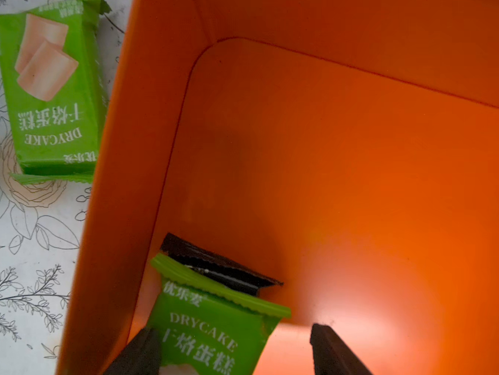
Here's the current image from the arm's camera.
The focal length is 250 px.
Relative to where the hand is now, is the orange storage box seen at (372, 172) left or right?
Right for the orange storage box seen at (372, 172).
What's the fingertip-to-target distance if the target is the black packet seen at (218, 270), in cm?
Roughly 2 cm.
How far is the orange storage box seen at (372, 172) beyond where the jaws currently end, along the gripper axis, in cm?
Still 4 cm.
To point my fingers straight at the green DRYCAKE packet seen at (218, 315), up or down in my image?
Looks like up.
